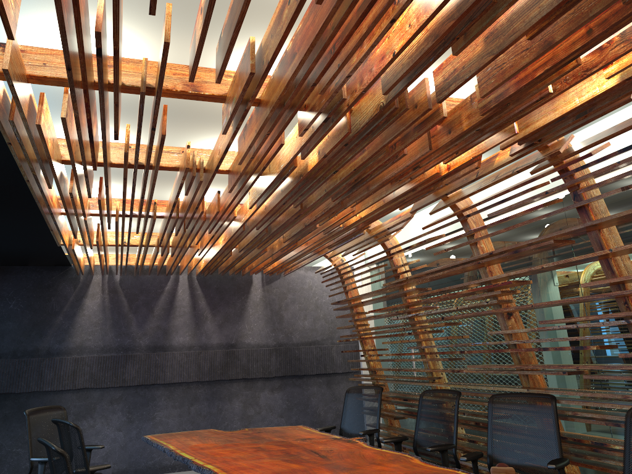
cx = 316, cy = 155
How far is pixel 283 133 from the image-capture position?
3.60m

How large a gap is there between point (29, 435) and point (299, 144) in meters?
4.19

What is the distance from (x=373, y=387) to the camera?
20.7 feet

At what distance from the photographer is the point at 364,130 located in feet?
11.5

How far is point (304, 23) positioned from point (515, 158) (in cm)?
220

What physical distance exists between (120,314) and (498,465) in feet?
23.1

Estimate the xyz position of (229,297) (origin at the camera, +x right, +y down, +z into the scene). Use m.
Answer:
(-1.44, 2.36, 9.05)

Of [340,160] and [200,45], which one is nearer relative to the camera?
[200,45]

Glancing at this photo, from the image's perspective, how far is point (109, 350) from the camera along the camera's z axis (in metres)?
8.20

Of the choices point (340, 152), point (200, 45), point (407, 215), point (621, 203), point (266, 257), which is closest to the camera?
point (200, 45)

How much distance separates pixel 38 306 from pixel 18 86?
21.3 ft

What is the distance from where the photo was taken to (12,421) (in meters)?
7.52

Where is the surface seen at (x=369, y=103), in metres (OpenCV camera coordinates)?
(0.32, -0.32, 3.29)

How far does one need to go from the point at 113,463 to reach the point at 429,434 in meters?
5.05

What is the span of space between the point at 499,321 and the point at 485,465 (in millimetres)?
1773

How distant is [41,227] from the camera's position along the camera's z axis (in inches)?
231

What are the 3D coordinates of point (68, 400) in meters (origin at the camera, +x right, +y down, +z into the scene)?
(-3.57, 3.54, 7.81)

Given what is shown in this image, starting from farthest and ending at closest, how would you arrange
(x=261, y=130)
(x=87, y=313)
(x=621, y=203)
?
(x=87, y=313)
(x=621, y=203)
(x=261, y=130)

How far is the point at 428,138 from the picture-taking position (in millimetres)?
3812

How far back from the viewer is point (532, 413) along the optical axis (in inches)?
169

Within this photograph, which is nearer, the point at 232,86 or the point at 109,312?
the point at 232,86

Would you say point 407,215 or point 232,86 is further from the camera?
point 407,215

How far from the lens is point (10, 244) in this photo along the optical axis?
6.58 metres
